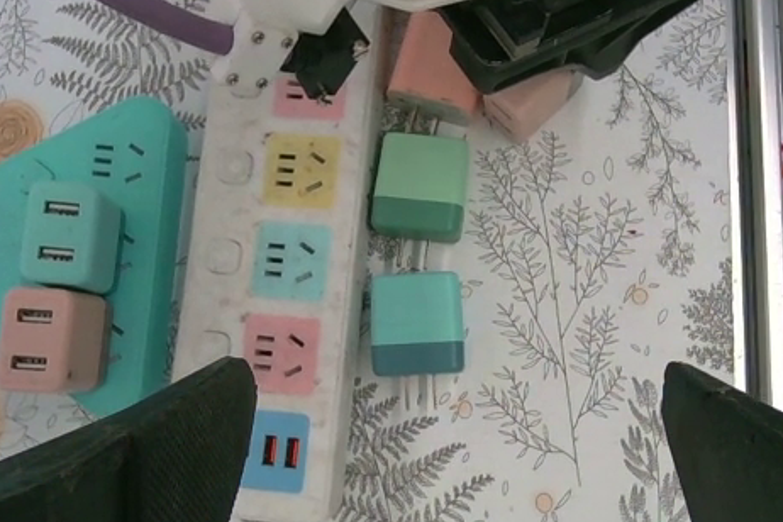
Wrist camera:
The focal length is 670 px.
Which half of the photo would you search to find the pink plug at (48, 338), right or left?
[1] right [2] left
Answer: [2] left
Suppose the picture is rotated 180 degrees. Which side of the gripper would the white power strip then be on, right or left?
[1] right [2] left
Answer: [1] right
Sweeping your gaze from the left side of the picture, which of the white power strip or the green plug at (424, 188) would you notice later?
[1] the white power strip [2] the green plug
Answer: [2] the green plug
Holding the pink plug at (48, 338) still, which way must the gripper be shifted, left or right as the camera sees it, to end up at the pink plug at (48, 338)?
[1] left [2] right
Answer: [1] left
